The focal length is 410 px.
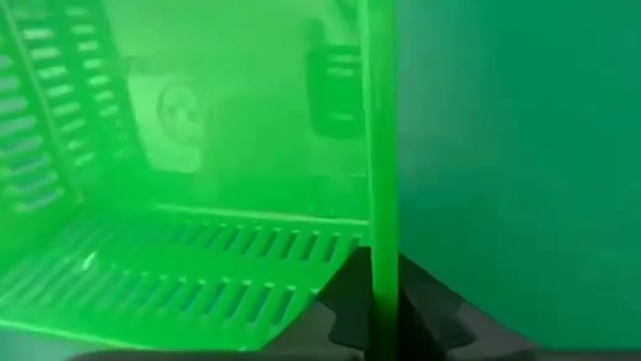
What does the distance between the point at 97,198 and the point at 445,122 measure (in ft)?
0.558

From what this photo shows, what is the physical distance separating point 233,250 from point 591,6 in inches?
6.79

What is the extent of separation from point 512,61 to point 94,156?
0.632ft

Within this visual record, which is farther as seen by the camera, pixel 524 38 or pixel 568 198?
pixel 524 38

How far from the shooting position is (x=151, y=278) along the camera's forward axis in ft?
0.531

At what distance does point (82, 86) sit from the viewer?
191mm

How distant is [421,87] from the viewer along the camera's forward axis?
173 millimetres

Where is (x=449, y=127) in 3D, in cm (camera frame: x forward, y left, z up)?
(16.1, -5.2, 2.1)

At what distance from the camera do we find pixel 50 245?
186mm

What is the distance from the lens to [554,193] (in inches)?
5.35

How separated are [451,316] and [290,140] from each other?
0.398 feet

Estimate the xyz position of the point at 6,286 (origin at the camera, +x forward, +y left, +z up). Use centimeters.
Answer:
(16.5, 12.5, -4.2)

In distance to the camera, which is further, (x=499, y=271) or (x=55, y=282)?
(x=55, y=282)

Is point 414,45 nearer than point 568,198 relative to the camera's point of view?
No

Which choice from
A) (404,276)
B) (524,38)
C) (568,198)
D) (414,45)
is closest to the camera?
(404,276)

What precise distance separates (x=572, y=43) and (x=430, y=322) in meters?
0.140

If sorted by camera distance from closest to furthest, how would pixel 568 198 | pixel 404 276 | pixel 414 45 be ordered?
pixel 404 276
pixel 568 198
pixel 414 45

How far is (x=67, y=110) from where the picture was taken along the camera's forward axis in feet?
0.640

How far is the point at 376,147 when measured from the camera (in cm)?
6.5

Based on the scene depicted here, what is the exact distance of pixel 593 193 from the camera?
13.1 centimetres

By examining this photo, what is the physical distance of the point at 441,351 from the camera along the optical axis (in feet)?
0.187

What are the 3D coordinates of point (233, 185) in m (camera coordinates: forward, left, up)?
(0.188, 0.040, -0.002)

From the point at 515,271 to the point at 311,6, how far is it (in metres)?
0.120
